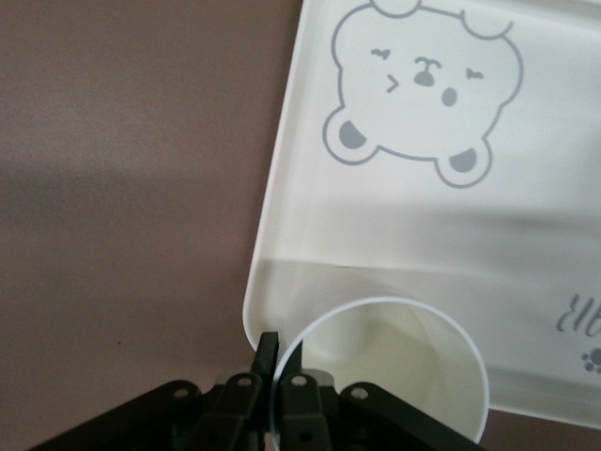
Prompt: Distance of pixel column 401, row 344 from the lens?
Response: 19.2 cm

Prompt: How far is the tray located at column 412, row 236 from where the picture was taken?
Response: 20.2 cm

Prompt: Which one is closer up, pixel column 88, row 391 or pixel column 276, row 402?
Response: pixel column 276, row 402

Prompt: How far are pixel column 306, row 116 and the tray located at column 412, row 236 from each other?
Response: 8.7 cm

Prompt: For this image, determine the depth of pixel column 177, row 94.
Response: 19.3 cm

Prompt: For this image, determine the depth of pixel column 122, row 192.
Response: 19.8 cm

